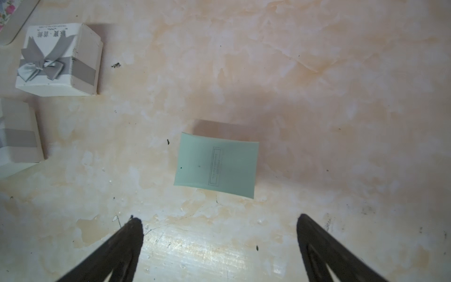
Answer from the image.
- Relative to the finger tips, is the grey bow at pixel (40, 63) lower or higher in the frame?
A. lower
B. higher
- B.
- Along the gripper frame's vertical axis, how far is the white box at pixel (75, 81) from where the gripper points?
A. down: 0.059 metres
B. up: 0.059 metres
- B.
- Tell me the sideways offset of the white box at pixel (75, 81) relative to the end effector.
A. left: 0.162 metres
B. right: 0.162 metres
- A.
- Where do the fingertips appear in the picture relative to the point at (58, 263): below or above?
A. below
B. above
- B.
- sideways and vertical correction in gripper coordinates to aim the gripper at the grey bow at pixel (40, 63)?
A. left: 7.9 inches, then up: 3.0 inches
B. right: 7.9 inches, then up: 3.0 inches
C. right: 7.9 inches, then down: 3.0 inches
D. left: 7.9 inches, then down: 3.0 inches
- A.
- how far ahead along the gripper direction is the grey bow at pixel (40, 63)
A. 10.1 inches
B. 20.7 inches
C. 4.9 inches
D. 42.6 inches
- C.
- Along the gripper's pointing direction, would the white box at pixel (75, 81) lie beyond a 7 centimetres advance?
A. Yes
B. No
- A.
